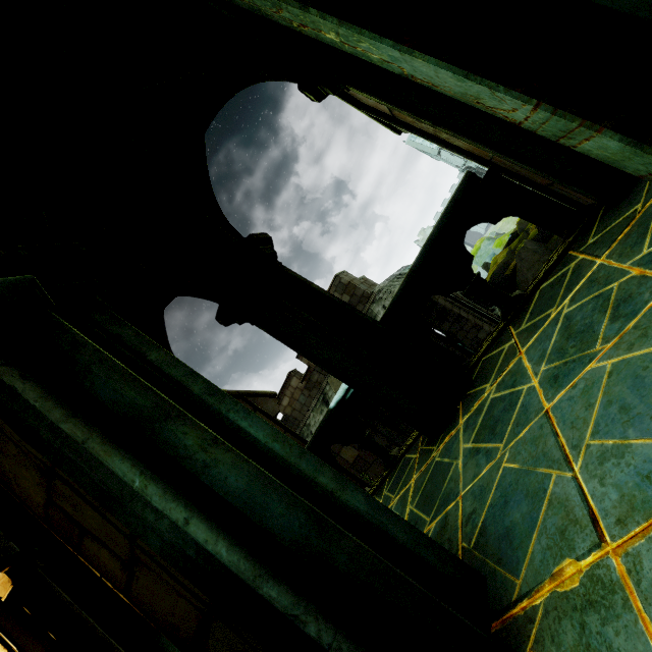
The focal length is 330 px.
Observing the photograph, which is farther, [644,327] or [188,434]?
[644,327]

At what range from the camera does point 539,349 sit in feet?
8.84

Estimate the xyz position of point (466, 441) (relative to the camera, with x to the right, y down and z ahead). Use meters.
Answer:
(1.30, 1.07, 3.02)

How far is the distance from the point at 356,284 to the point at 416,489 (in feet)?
38.9

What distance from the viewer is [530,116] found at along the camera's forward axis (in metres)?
0.98

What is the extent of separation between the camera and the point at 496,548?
1.77m

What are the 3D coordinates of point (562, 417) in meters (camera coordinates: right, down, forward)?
(1.38, 0.53, 1.91)

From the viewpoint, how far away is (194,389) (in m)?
1.95

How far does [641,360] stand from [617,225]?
1.66 metres

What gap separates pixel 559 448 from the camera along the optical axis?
1.76 m

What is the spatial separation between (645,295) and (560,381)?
2.18ft

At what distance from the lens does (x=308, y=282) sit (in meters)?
4.26

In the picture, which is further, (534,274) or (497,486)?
(534,274)

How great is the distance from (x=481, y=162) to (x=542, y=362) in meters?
2.56

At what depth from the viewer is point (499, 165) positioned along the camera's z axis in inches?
148

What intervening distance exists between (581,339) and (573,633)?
1670 millimetres

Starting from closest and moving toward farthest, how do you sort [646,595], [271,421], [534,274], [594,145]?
1. [594,145]
2. [646,595]
3. [271,421]
4. [534,274]

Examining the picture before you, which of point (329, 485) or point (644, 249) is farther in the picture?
point (644, 249)

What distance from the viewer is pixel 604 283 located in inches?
91.8

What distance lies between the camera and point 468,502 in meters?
2.33

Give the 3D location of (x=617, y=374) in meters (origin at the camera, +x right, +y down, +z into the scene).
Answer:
(1.51, 0.25, 1.69)

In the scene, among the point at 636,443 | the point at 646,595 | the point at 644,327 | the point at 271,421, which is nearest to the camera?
the point at 646,595

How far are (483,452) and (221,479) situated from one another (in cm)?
207
